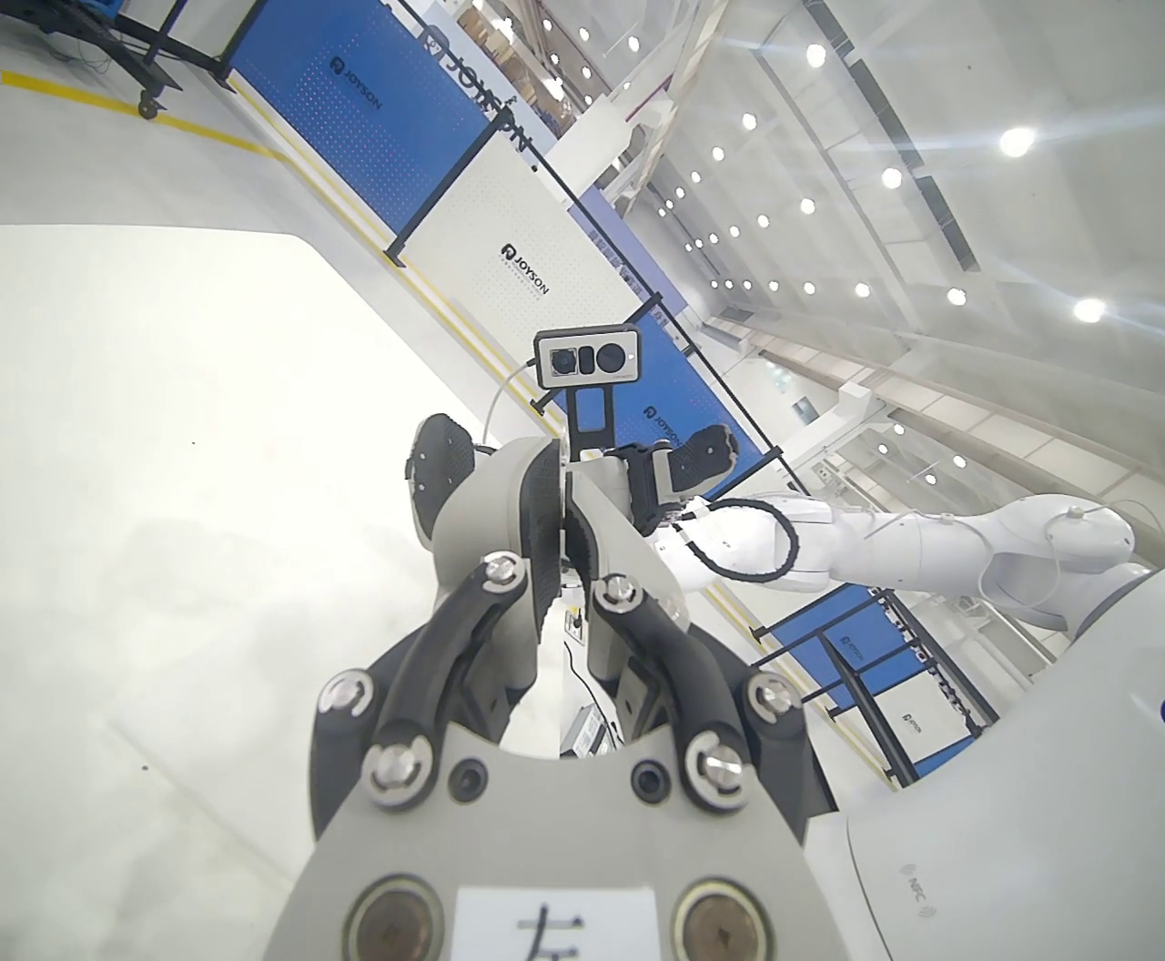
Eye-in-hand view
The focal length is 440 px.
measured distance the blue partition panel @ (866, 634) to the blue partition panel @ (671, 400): 1.808 m
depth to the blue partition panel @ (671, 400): 2.902 m
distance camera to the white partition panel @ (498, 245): 2.614 m
